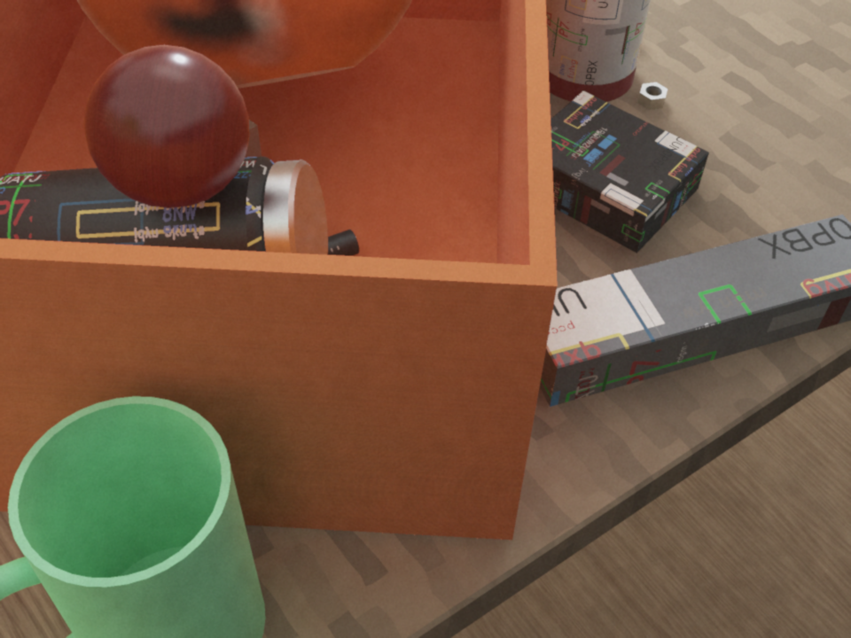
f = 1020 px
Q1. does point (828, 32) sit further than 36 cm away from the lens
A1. Yes

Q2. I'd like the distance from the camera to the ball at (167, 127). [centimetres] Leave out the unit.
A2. 39.4

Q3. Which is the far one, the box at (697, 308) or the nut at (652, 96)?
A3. nut

